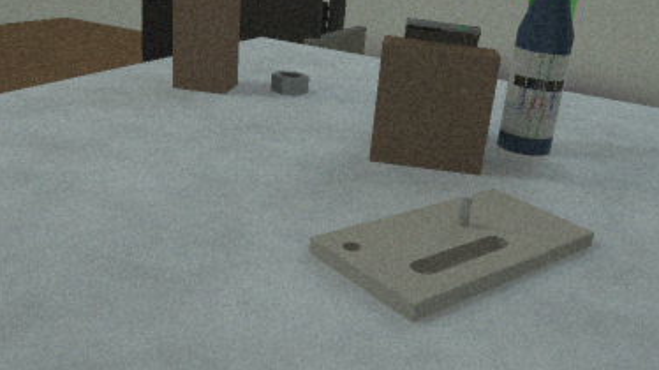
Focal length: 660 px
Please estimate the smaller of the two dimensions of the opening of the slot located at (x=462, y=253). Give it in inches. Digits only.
0.6

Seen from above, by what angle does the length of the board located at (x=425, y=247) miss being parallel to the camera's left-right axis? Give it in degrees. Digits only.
38

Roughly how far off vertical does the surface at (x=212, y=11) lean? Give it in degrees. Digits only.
0

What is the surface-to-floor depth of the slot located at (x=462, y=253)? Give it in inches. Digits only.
0.3

